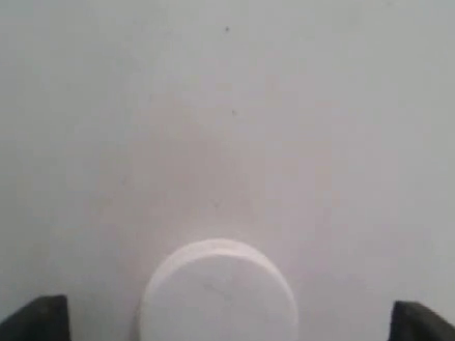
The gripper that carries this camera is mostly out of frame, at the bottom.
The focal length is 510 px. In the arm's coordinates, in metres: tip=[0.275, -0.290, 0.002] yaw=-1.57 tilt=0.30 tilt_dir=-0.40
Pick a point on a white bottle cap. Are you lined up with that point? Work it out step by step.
White bottle cap: at (219, 327)
Going straight down, the gripper lands at: (235, 331)
Gap right in the image ~ -0.004 m
Gap up in the image ~ 0.001 m
Image right, in the arm's axes = (cos(yaw), sin(yaw)) = (cos(-1.57), sin(-1.57)) = (0.001, -1.000)
Image up, in the arm's axes = (-sin(yaw), cos(yaw)) = (1.000, 0.001)
Move = gap right * image right + gap up * image up = -0.004 * (0.001, -1.000) + 0.001 * (1.000, 0.001) = (0.001, 0.004) m
Target = tip + move = (0.275, -0.290) + (0.001, 0.004) = (0.276, -0.286) m
Distance to move = sqrt(0.001**2 + 0.004**2) = 0.004 m
Lined up (within 0.02 m)? 0.004 < 0.02, so yes
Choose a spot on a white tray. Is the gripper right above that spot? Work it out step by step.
White tray: at (212, 100)
Going straight down, the gripper lands at: (235, 331)
Gap right in the image ~ -0.005 m
Gap up in the image ~ 0.056 m
Image right, in the arm's axes = (cos(yaw), sin(yaw)) = (cos(-1.57), sin(-1.57)) = (0.001, -1.000)
Image up, in the arm's axes = (-sin(yaw), cos(yaw)) = (1.000, 0.001)
Move = gap right * image right + gap up * image up = -0.005 * (0.001, -1.000) + 0.056 * (1.000, 0.001) = (0.056, 0.005) m
Target = tip + move = (0.275, -0.290) + (0.056, 0.005) = (0.331, -0.285) m
Distance to move = sqrt(0.056**2 + 0.005**2) = 0.056 m
Lined up (within 0.02 m)? 0.056 >= 0.02, so no
